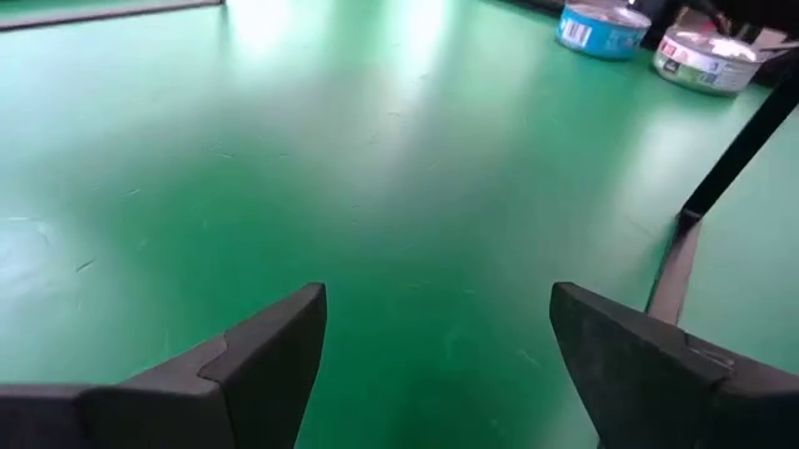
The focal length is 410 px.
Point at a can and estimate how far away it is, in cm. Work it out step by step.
Position in the image: (601, 29)
Edge pixels: (561, 19), (641, 39)
Size in the image = √((641 - 561)² + (39 - 19)²) = 82 px
Real size ≈ 7.8 cm
Depth = focal length · real size / size in the image = 410 · 7.8 / 82 = 39.0 cm
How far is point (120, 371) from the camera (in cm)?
11.3
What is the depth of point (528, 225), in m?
0.19
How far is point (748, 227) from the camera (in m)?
0.21
